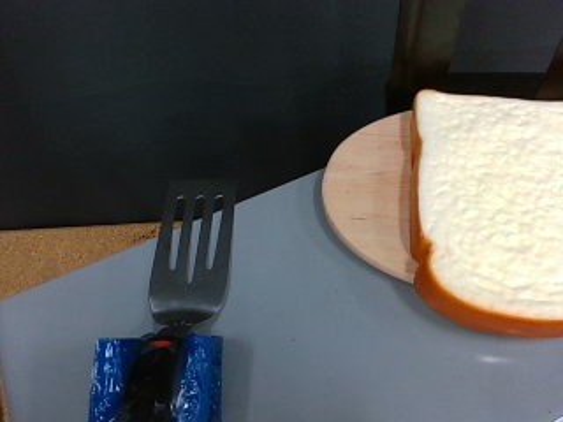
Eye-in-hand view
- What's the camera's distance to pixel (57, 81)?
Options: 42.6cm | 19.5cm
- 42.6cm
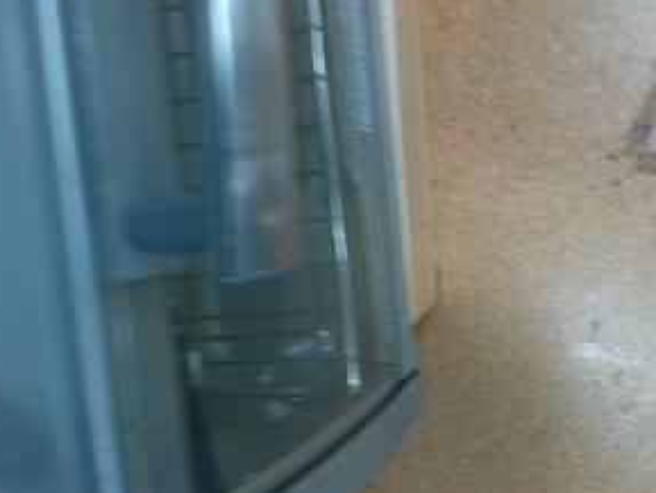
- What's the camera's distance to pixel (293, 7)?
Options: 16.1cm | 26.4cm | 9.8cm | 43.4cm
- 26.4cm
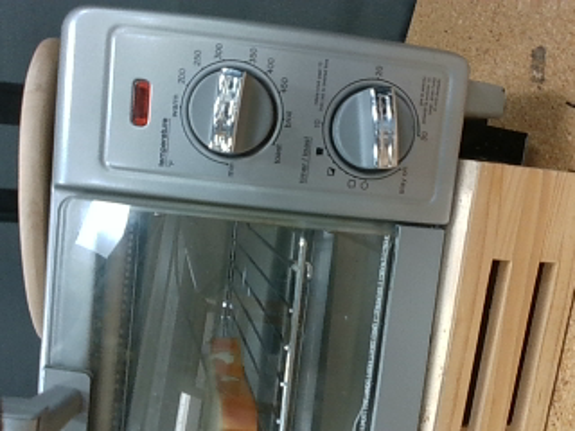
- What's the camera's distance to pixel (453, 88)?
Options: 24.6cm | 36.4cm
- 24.6cm
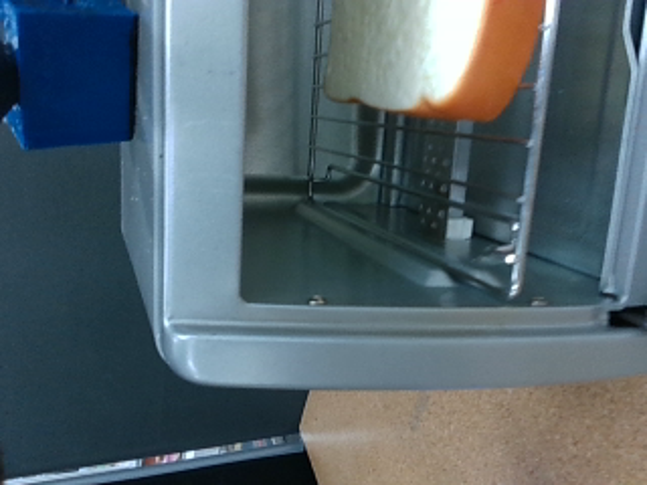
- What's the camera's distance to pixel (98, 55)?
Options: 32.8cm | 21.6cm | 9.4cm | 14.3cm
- 21.6cm
